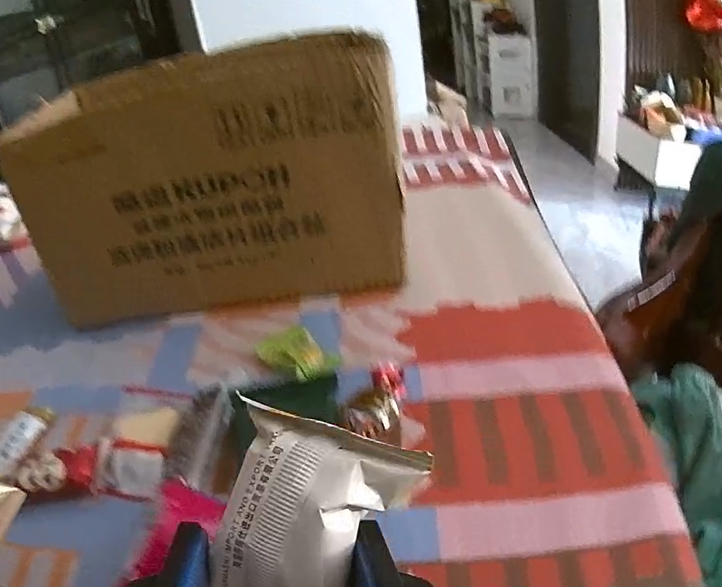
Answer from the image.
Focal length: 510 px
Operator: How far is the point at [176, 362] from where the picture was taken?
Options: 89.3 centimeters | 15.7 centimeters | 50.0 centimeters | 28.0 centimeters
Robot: 28.0 centimeters
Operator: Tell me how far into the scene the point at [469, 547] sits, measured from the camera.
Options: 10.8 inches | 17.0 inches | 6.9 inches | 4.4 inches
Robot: 6.9 inches
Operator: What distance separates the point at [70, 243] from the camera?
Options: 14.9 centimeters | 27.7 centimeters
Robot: 27.7 centimeters
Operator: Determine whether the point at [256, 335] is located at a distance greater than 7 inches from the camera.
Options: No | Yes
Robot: Yes
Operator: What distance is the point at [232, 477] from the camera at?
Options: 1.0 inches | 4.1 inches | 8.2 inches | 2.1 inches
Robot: 8.2 inches
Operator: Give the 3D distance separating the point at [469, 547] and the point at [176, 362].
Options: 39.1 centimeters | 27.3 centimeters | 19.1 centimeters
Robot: 19.1 centimeters
